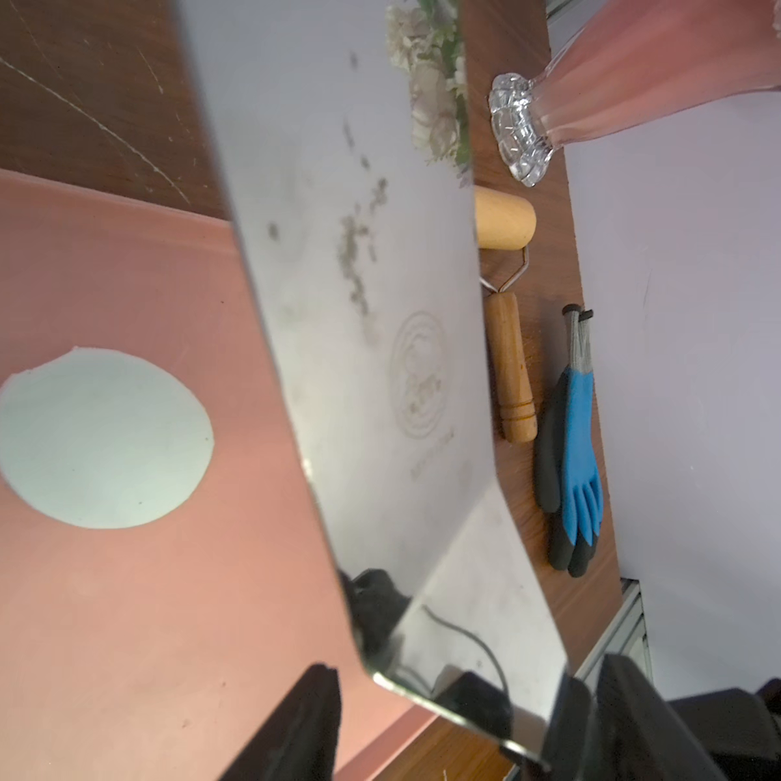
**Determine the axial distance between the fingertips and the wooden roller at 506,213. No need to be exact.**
About 31 cm

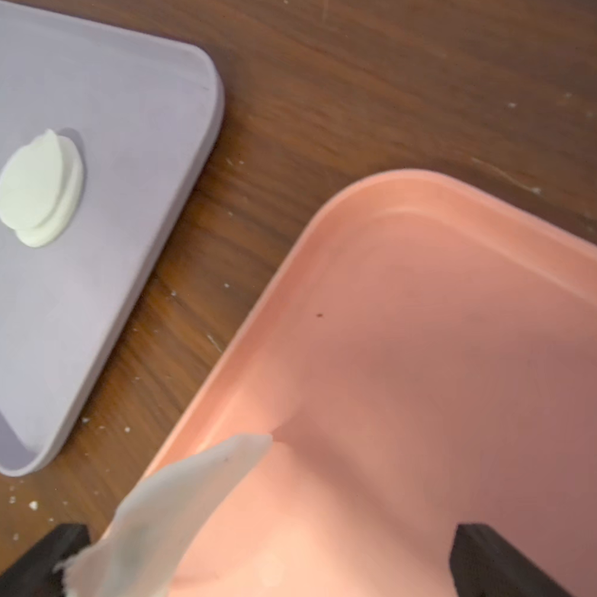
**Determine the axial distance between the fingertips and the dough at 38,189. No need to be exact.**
About 20 cm

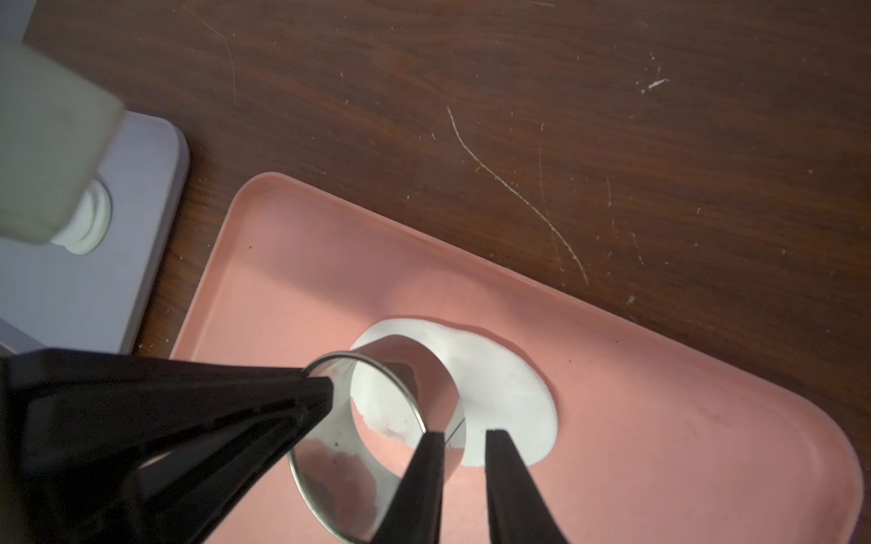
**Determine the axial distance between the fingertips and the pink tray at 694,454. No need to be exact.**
About 4 cm

